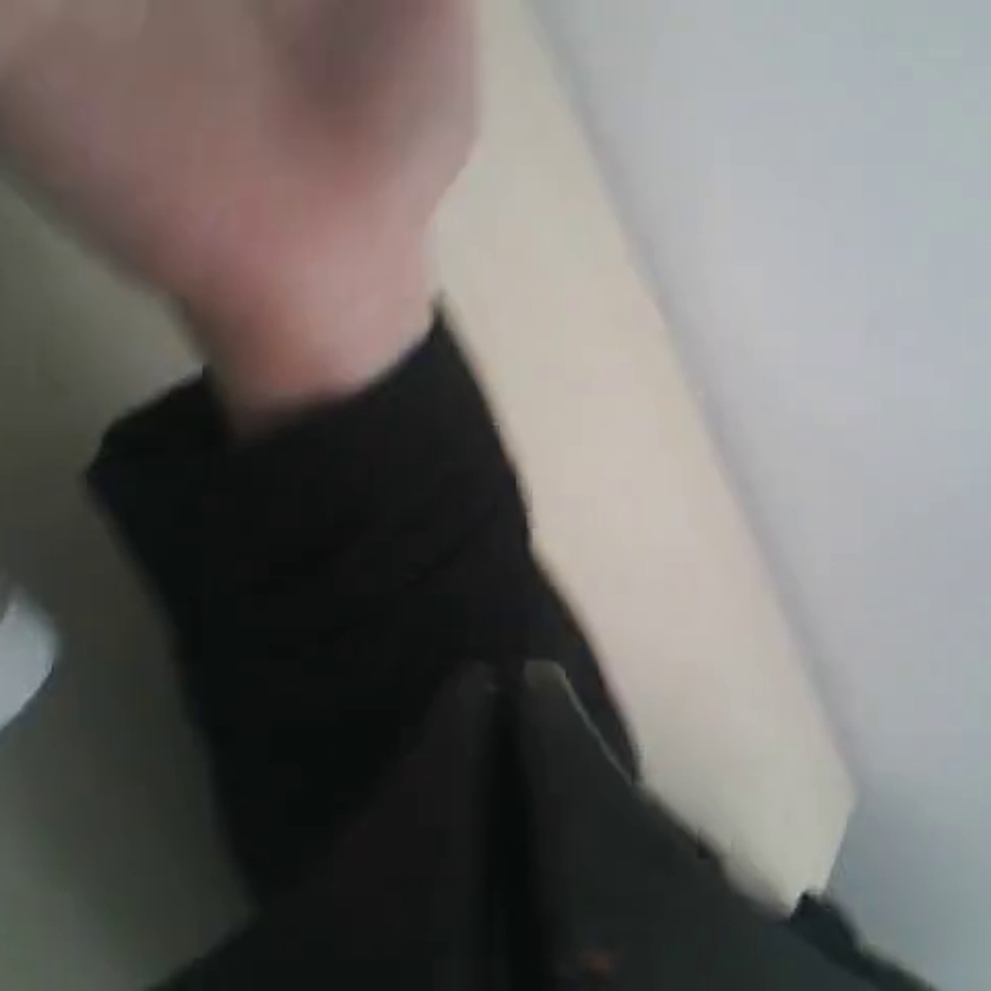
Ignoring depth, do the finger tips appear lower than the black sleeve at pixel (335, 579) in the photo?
Yes.
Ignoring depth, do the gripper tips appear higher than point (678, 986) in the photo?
Yes.
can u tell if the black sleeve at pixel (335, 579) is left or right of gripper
Left.
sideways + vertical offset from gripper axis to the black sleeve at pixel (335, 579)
Left 32 millimeters / down 26 millimeters.
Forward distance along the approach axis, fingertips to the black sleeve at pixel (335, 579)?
90 millimeters.
